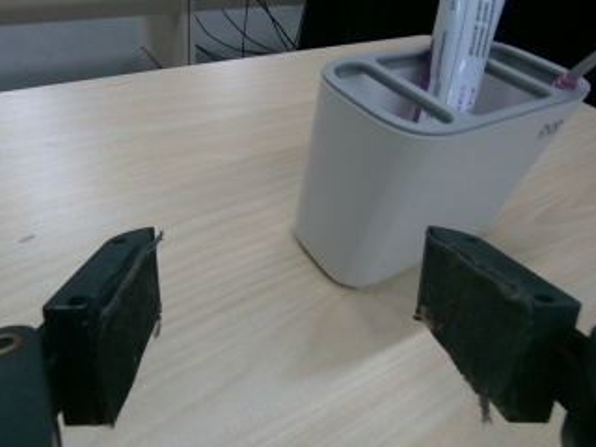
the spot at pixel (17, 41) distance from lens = 180.2cm
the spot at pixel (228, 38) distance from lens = 202.7cm
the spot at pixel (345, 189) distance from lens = 21.1cm
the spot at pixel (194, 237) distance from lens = 25.7cm
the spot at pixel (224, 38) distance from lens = 201.5cm
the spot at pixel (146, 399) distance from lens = 17.9cm
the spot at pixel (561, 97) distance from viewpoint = 21.8cm
